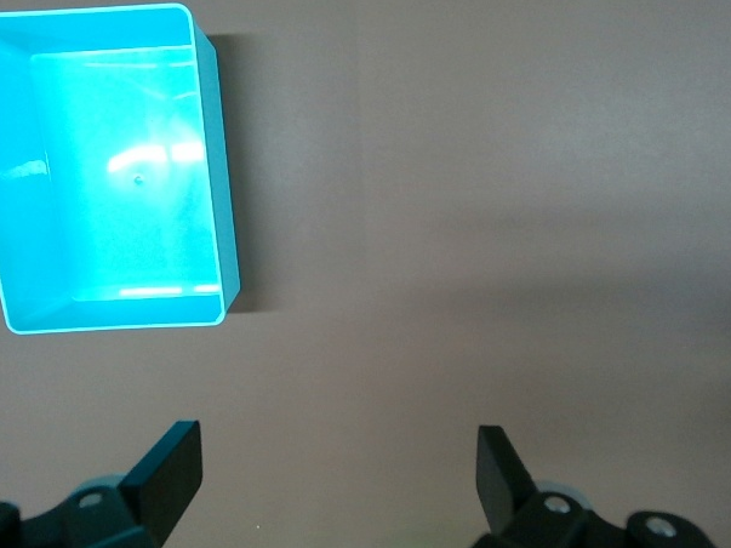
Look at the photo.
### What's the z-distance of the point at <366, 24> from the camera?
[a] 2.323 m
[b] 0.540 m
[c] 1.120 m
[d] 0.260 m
b

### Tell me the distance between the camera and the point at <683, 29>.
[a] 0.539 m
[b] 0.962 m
a

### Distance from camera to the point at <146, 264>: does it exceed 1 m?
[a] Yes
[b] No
b

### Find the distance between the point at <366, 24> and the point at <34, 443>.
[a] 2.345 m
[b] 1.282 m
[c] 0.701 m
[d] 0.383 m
c

